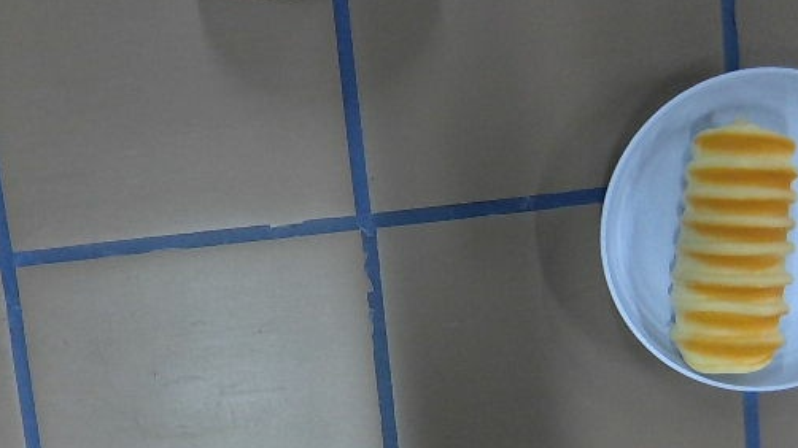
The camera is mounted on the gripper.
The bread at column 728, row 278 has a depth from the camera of 435 millimetres.
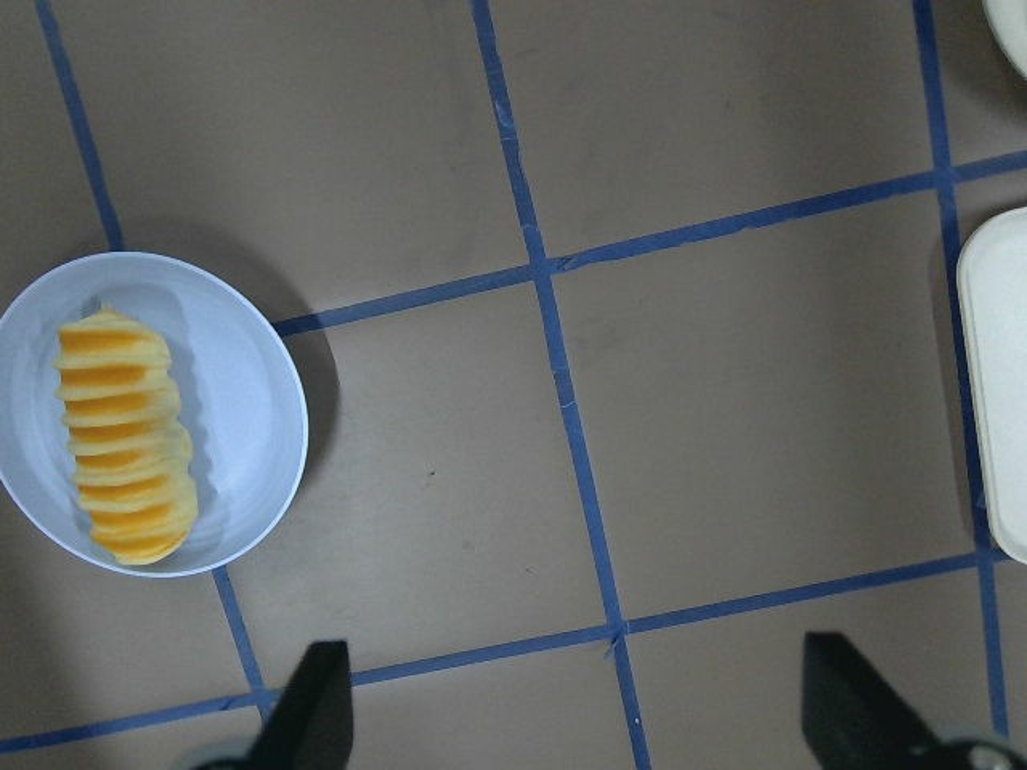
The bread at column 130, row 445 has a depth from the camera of 429 millimetres.
